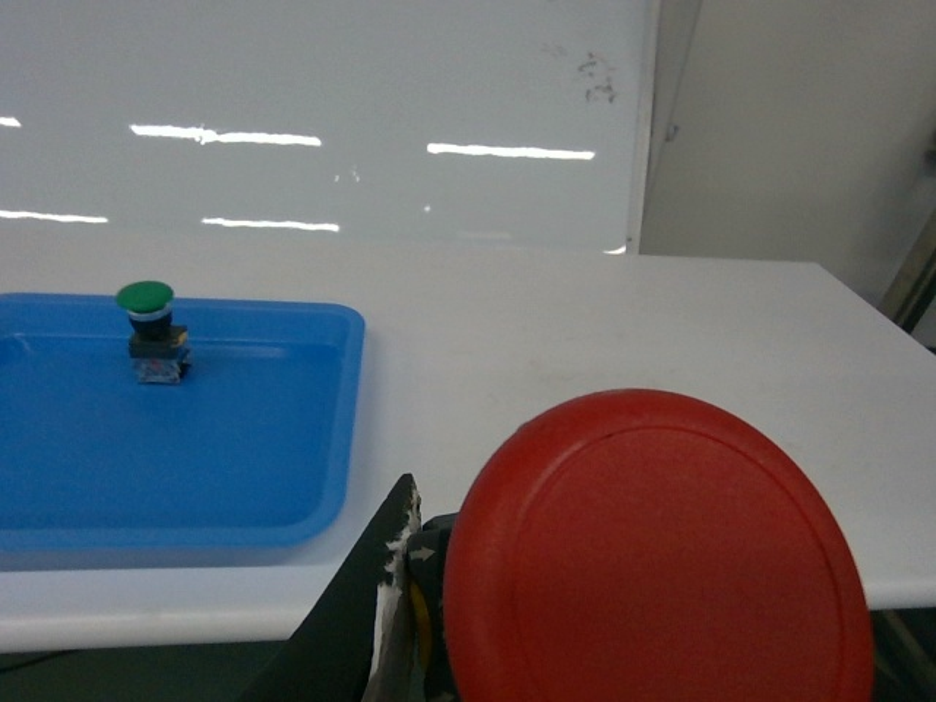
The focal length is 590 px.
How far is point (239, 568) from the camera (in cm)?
34.8
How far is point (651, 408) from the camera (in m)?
0.07
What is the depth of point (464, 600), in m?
0.07
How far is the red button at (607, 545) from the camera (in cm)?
6.5
